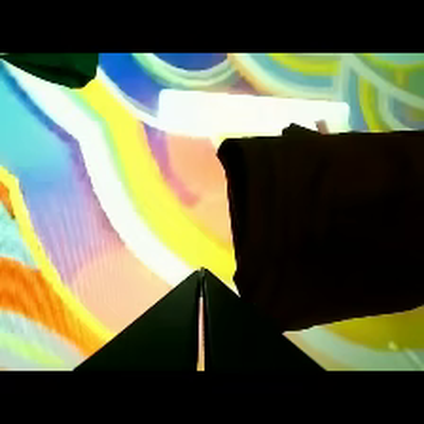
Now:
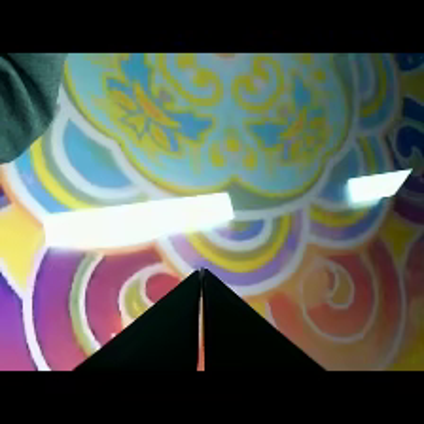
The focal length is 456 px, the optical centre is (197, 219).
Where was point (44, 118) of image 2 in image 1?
out of view
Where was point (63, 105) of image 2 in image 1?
out of view
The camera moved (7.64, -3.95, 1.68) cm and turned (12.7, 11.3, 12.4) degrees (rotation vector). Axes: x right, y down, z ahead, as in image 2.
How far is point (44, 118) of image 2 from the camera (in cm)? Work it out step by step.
In image 1: out of view, so can't triangulate
Estimated depth ~ 38.4 cm
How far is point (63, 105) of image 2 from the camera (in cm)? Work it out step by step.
In image 1: out of view, so can't triangulate
Estimated depth ~ 40.7 cm
